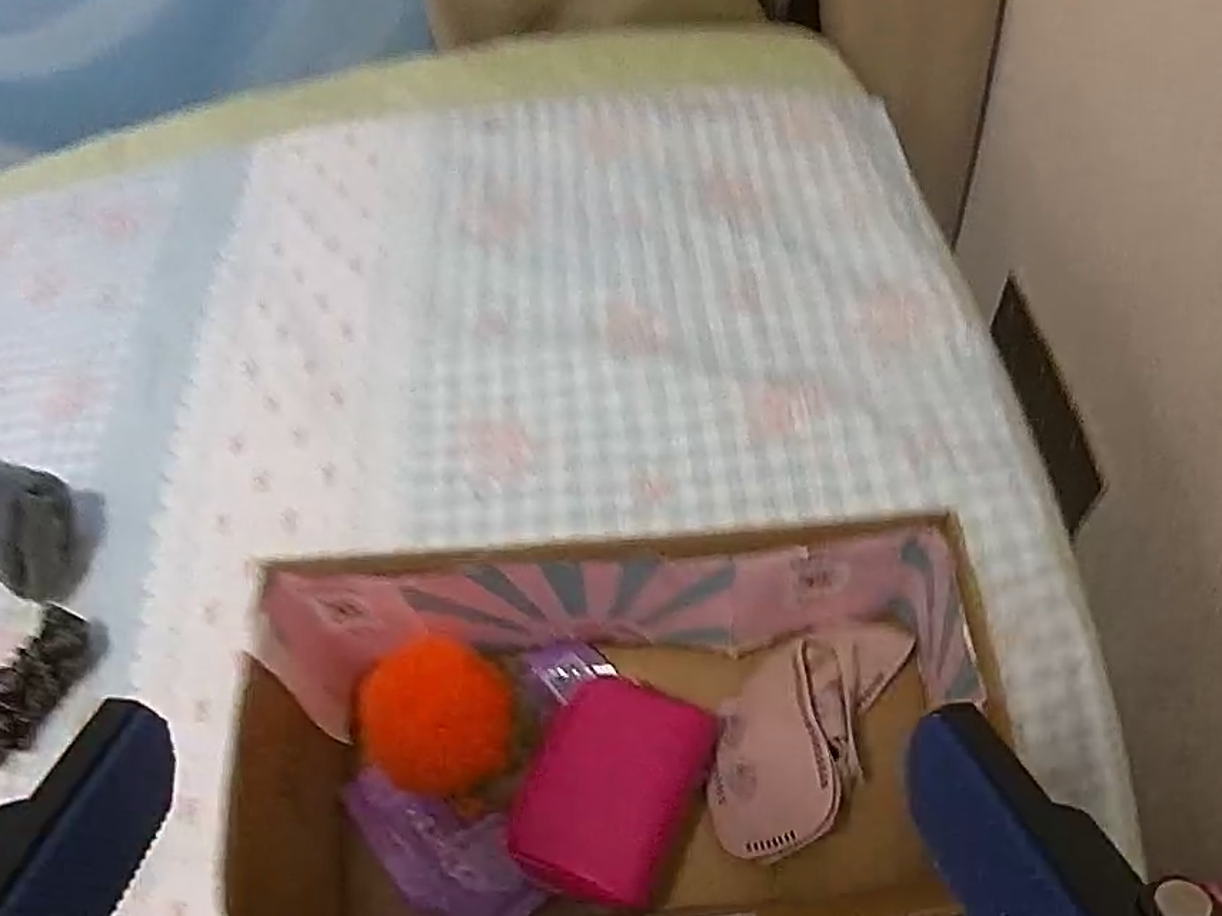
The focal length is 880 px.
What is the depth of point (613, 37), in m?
0.776
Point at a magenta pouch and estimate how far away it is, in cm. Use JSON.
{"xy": [611, 810], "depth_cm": 35.5}
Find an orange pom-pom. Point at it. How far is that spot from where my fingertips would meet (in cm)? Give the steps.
Where the fingertips would meet: pixel (542, 694), depth: about 12.9 cm
Orange pom-pom: pixel (435, 713), depth: about 37.5 cm
Forward = object depth - fingertip depth = 37.5 - 12.9 = 24.6 cm
Right of the fingertips: about -4.5 cm
Down from the fingertips: about 7.9 cm
Total distance = sqrt(forward^2 + right^2 + down^2) = sqrt(24.6^2 + (-4.5)^2 + 7.9^2) = 26.2 cm
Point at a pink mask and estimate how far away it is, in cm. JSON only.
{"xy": [796, 753], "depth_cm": 36.0}
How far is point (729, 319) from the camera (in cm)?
55.4
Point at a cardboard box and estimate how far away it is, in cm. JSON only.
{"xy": [303, 896], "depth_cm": 35.4}
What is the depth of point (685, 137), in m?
0.661
